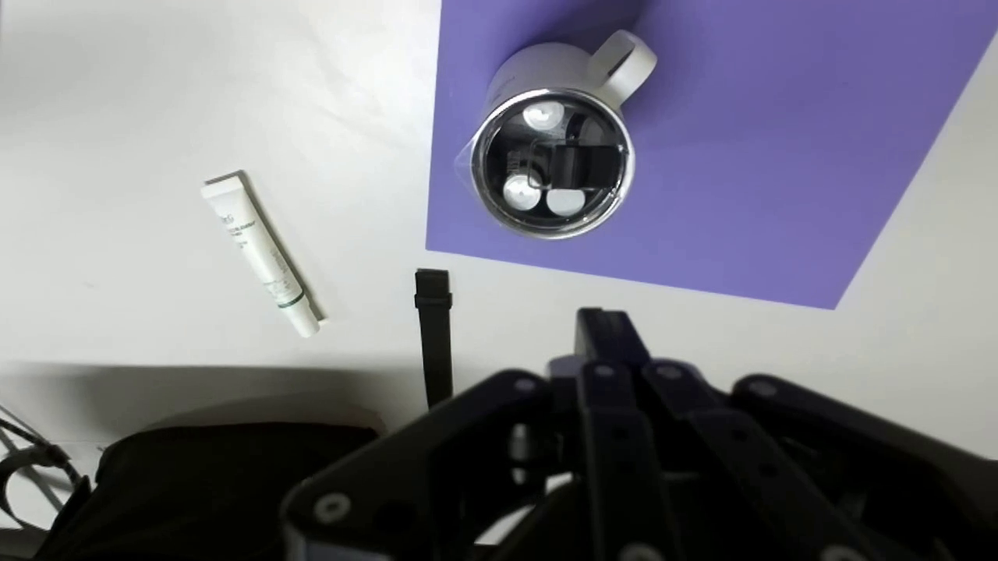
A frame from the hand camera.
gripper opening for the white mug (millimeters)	75
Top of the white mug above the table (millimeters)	101
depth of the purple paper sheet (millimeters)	382
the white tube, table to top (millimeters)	20
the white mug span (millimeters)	115
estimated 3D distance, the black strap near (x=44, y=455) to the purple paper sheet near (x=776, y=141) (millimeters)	775
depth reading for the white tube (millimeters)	421
